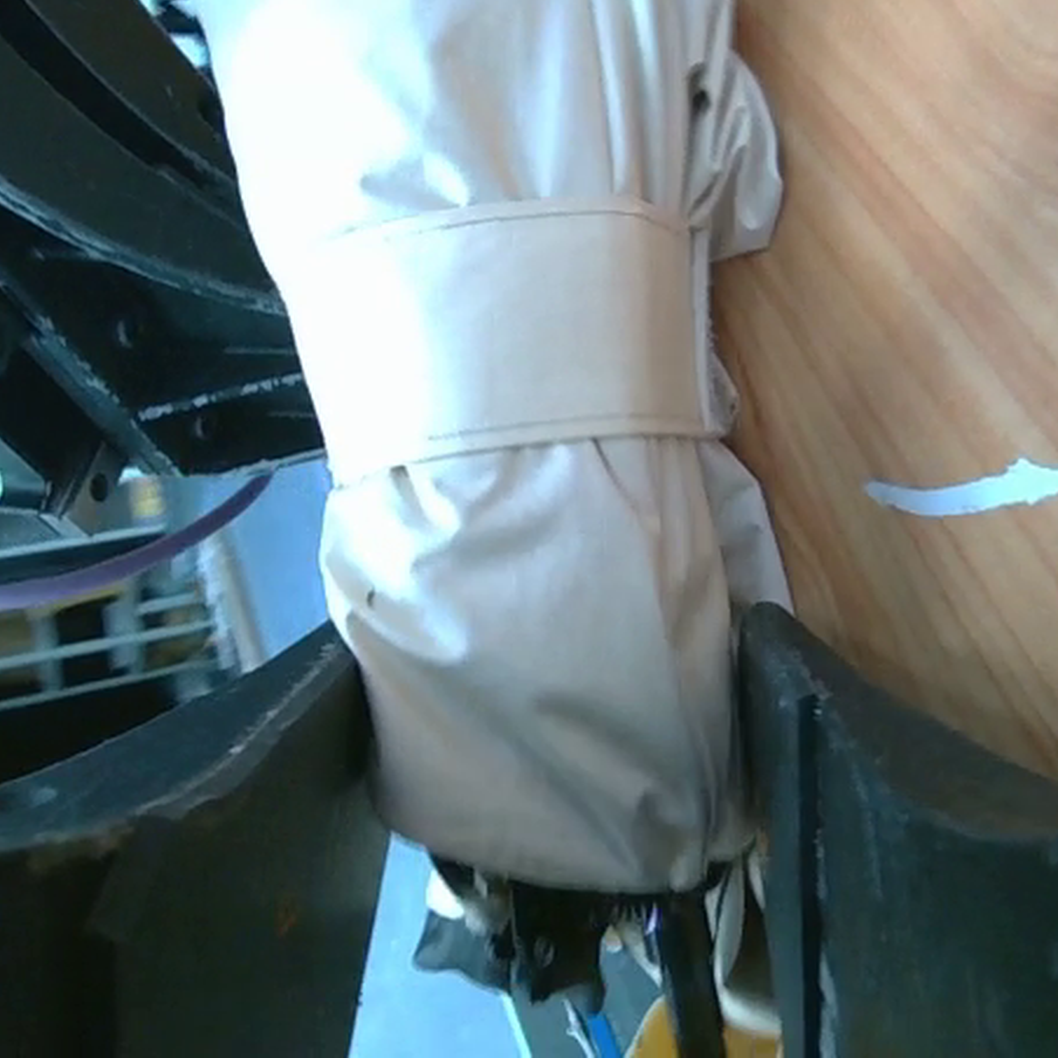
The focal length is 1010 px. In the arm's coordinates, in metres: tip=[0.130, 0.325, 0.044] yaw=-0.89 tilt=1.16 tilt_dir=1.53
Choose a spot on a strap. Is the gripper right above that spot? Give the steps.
Strap: pixel (497, 321)
Going straight down, the gripper lands at: (750, 577)
Gap right in the image ≈ 0.013 m (measured parallel to the ground, though from here the point appears left of the landing spot)
Gap up in the image ≈ 0.043 m
Image right, in the arm's axes = (cos(yaw), sin(yaw)) = (cos(-0.89), sin(-0.89)) = (0.629, -0.777)
Image up, in the arm's axes = (-sin(yaw), cos(yaw)) = (0.777, 0.629)
Move = gap right * image right + gap up * image up = 0.013 * (0.629, -0.777) + 0.043 * (0.777, 0.629) = (0.042, 0.017) m
New position = tip + move = (0.130, 0.325) + (0.042, 0.017) = (0.172, 0.342) m
Length of the move = sqrt(0.042^2 + 0.017^2) = 0.045 m
Lined up (within 0.02 m)? 0.045 >= 0.02, so no
